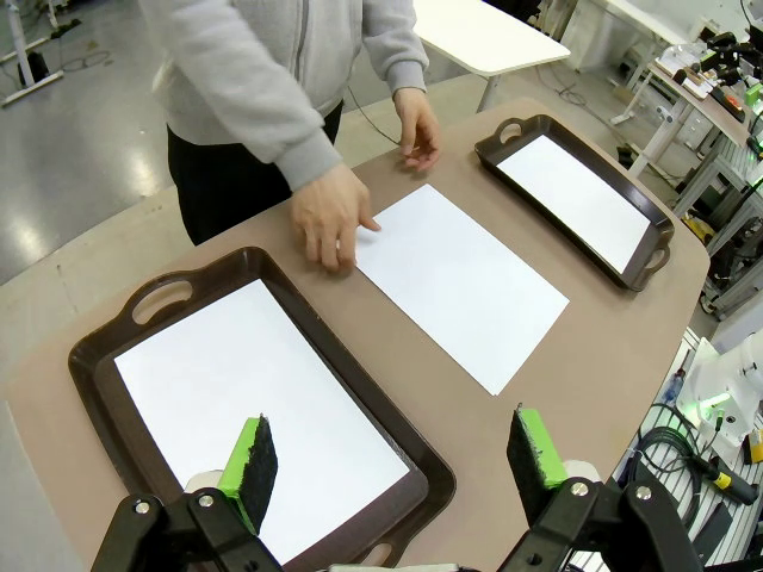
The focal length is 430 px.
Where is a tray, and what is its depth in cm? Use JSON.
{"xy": [394, 518], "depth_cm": 41.0}
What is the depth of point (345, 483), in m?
0.422
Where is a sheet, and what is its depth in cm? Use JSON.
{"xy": [470, 292], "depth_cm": 58.9}
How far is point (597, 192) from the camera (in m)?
0.772
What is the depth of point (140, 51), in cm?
236.8
